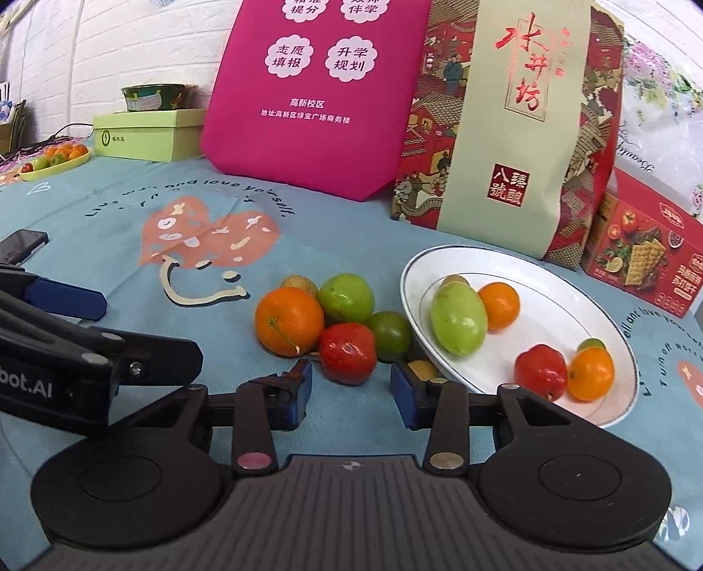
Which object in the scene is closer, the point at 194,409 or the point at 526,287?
the point at 194,409

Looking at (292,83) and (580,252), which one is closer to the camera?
(580,252)

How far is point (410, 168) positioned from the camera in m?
0.356

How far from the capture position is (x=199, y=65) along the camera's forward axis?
0.517 metres

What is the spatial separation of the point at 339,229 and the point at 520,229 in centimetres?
20.8

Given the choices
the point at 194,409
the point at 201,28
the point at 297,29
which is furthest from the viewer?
the point at 201,28

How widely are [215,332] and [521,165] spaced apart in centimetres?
32.9

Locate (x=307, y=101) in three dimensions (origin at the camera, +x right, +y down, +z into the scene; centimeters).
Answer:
(-6.0, -24.3, 37.9)

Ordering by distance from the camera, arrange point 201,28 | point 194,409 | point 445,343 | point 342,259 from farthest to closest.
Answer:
point 201,28, point 342,259, point 445,343, point 194,409

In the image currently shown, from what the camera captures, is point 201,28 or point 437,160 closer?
point 437,160

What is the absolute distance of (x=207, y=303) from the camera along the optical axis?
20.1 cm

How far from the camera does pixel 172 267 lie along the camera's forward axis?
8.83 inches

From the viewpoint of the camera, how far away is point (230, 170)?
42.5 centimetres

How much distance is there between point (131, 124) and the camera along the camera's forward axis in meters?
0.444

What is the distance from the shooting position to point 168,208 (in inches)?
11.96

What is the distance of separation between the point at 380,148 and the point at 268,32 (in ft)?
0.831

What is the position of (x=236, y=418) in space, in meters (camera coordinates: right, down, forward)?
(-0.028, 0.032, 0.071)

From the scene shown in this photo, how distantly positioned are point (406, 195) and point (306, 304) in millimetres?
246

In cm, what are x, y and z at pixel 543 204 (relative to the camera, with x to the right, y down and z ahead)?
(21.2, -9.2, 31.3)

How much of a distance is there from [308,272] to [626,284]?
41.3 cm

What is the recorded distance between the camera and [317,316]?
179mm

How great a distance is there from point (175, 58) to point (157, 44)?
3.48 inches

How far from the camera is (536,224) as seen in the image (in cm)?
32.9
